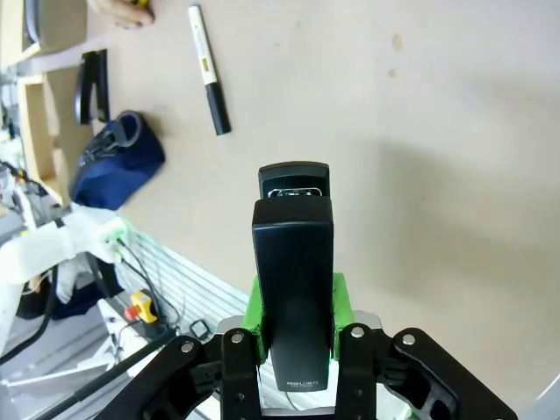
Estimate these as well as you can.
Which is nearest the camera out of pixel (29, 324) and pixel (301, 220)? Pixel (301, 220).
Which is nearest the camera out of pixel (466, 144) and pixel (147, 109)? Pixel (466, 144).
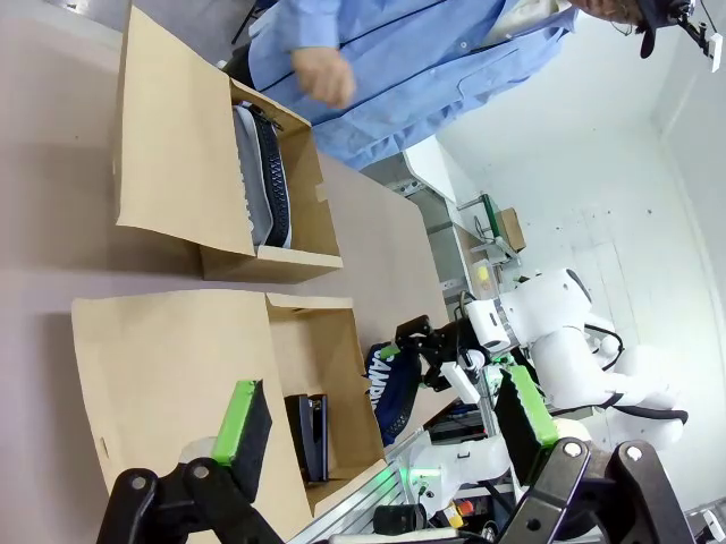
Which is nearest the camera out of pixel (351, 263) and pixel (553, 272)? Pixel (553, 272).
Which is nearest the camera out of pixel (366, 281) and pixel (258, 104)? Pixel (258, 104).
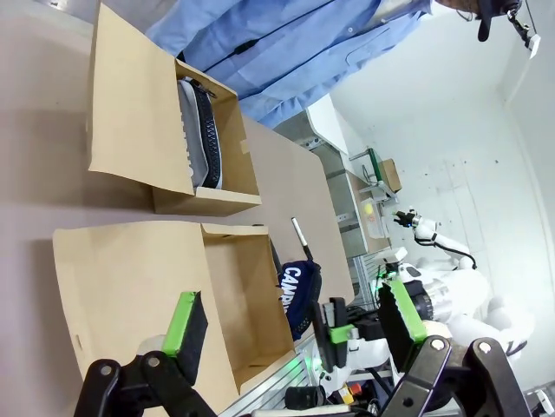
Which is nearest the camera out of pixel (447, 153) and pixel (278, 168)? Pixel (278, 168).
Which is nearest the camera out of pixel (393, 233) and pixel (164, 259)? Pixel (164, 259).
